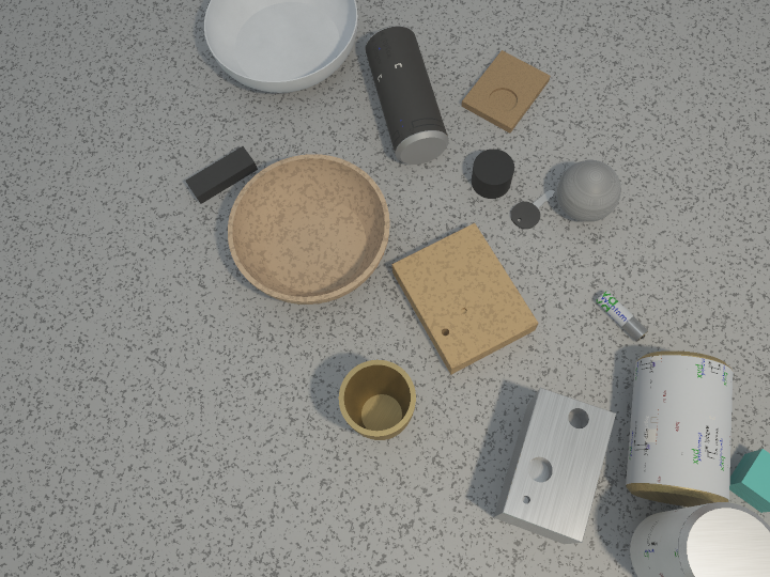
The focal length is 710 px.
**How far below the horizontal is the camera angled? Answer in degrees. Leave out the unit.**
69

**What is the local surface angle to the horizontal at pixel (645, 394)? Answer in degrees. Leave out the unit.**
64

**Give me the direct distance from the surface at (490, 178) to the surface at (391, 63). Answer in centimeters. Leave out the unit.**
14.9

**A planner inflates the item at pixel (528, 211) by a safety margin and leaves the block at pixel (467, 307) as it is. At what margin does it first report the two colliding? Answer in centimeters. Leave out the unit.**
3.8

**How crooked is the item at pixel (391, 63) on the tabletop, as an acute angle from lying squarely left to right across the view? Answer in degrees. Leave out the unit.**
76

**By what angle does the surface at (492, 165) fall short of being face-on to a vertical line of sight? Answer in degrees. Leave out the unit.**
0

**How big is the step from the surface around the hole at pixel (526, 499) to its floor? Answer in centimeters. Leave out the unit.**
1.0

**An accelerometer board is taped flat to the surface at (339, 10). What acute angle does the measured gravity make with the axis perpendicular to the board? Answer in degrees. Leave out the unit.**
46

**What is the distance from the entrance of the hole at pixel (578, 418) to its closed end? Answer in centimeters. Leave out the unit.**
2.7

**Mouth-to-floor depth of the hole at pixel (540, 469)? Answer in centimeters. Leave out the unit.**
1.6

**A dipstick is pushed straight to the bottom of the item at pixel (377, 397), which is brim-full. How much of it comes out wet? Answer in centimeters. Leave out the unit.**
7.1

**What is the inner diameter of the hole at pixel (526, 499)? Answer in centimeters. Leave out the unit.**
0.6

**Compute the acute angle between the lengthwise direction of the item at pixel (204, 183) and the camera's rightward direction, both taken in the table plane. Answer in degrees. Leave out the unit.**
35

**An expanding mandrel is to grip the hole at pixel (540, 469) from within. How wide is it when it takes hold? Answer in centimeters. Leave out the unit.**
1.8

